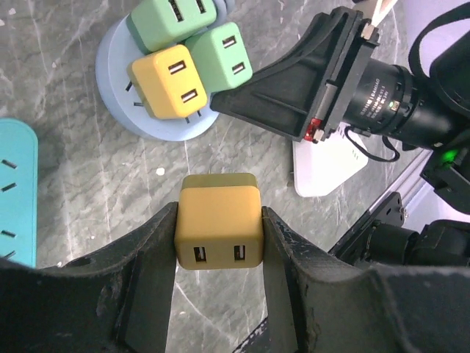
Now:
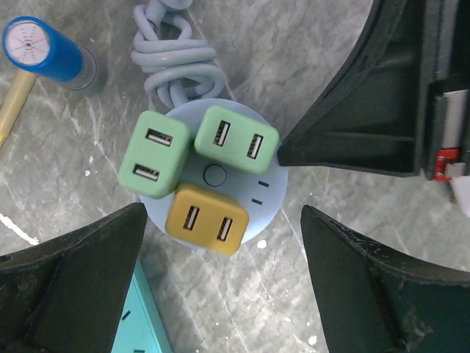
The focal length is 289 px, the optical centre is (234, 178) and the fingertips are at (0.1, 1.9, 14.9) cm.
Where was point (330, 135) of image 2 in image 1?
[256, 96]
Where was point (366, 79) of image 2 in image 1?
[295, 64]
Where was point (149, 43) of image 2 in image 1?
out of view
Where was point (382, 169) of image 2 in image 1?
[279, 130]
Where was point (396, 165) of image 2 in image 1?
[289, 130]
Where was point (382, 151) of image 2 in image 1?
[281, 120]
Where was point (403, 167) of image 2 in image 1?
[293, 131]
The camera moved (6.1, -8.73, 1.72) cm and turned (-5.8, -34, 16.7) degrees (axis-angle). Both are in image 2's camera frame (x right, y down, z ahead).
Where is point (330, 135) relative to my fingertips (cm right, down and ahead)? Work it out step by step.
Same point in image 1: (256, 96)
Lens distortion: small
Corrected for the turn = (256, 96) rotated by (5.8, 34, -16.7) degrees = (424, 5)
Parallax in y = 5 - 135 = -130 px
Pixels from centre = 5 - 178 = -173 px
Depth = (focal length * move down - pixels from centre * move ahead) / parallax = (289 * (-8.73) - (-173) * 1.72) / (-130) = (-2522.97 - (-297.56)) / (-130) = -2225.41 / (-130) = 17.1 cm
Right of the camera = (x - centre x) * depth / focal length = (330 - 234) * 17.1 / 289 = 5.7 cm
Down from the camera = (y - centre y) * depth / focal length = (135 - 178) * 17.1 / 289 = -2.5 cm
Offset = (right, down, depth) - fingertips = (5.7, -2.5, 17.1) - (0.1, 1.9, 14.9) = (5.6, -4.4, 2.2) cm
Between the fingers? no
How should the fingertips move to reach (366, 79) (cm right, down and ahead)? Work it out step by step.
Same point in image 1: (295, 64)
Lens distortion: small
Corrected for the turn = (295, 64) rotated by (5.8, 34, -16.7) degrees = (475, -71)
Parallax in y = -71 - 79 = -150 px
Pixels from centre = -71 - 178 = -249 px
Depth = (focal length * move down - pixels from centre * move ahead) / parallax = (289 * (-8.73) - (-249) * 1.72) / (-150) = (-2522.97 - (-428.28)) / (-150) = -2094.69 / (-150) = 14.0 cm
Right of the camera = (x - centre x) * depth / focal length = (366 - 234) * 14.0 / 289 = 6.4 cm
Down from the camera = (y - centre y) * depth / focal length = (79 - 178) * 14.0 / 289 = -4.8 cm
Offset = (right, down, depth) - fingertips = (6.4, -4.8, 14.0) - (0.1, 1.9, 14.9) = (6.3, -6.7, -0.9) cm
Between the fingers? no
